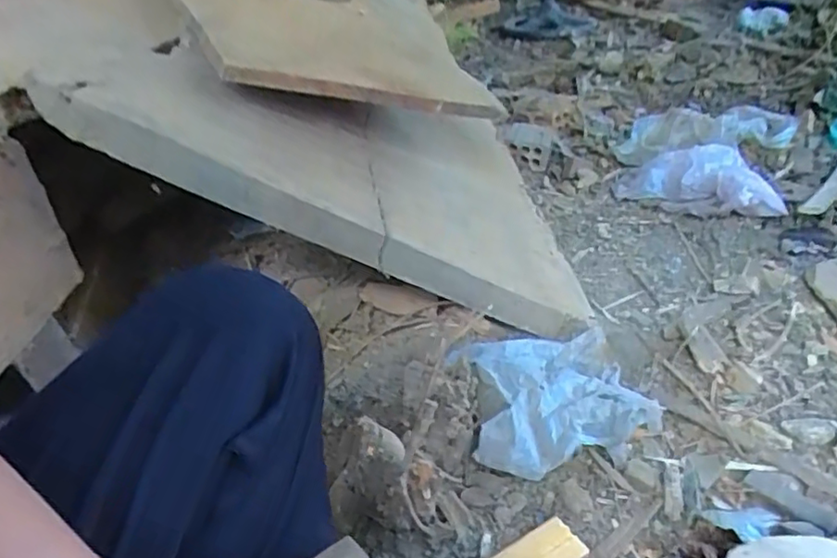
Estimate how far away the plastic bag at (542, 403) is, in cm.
77.7
